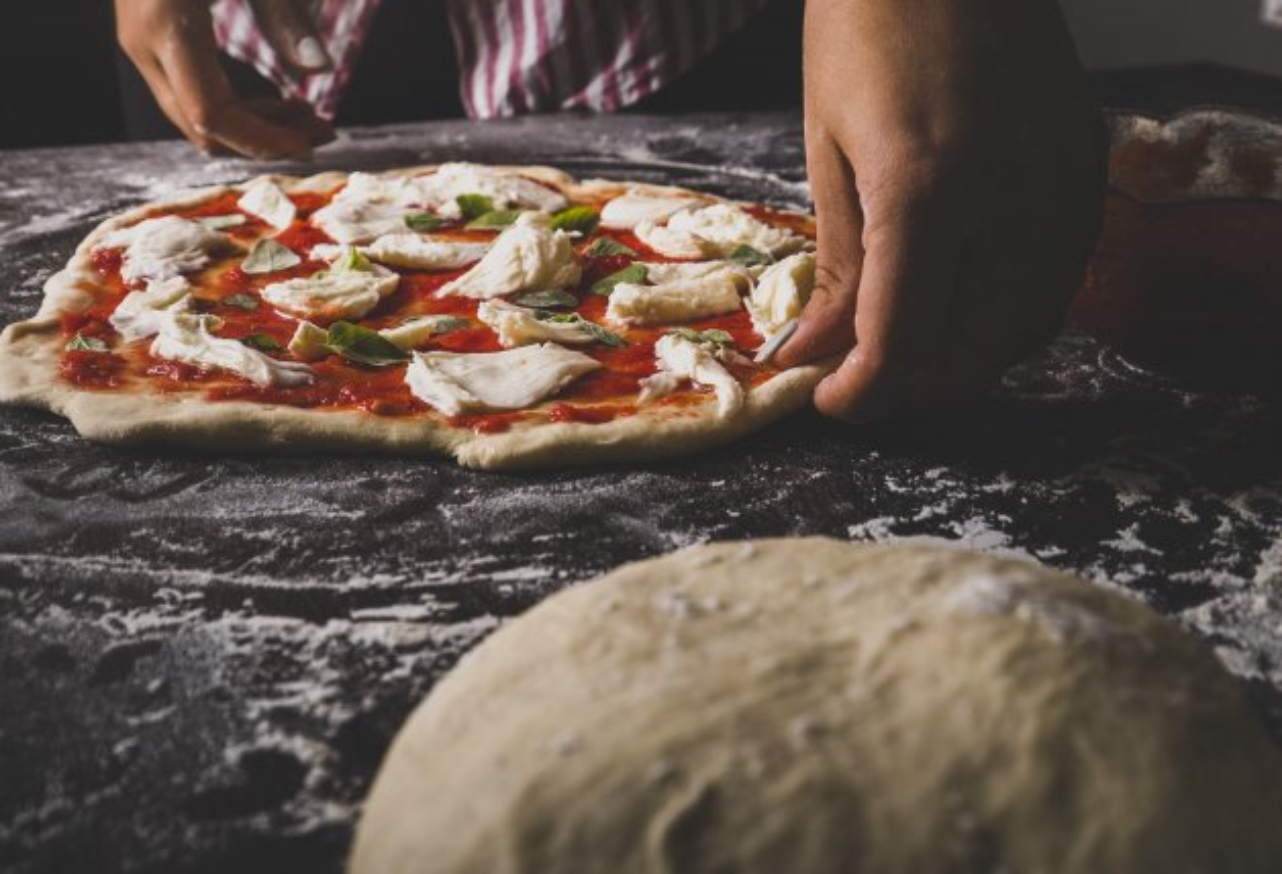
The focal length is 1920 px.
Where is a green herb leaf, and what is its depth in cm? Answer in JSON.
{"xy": [582, 325], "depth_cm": 66.9}
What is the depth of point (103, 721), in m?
0.486
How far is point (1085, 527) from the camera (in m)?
0.560
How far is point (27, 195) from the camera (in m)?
0.841
